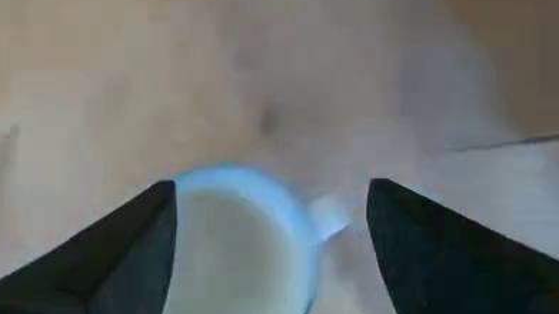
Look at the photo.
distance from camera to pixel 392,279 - 9.8 centimetres.
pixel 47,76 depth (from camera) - 27.3 centimetres.
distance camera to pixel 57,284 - 5.7 centimetres.
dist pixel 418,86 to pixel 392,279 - 26.1 centimetres.
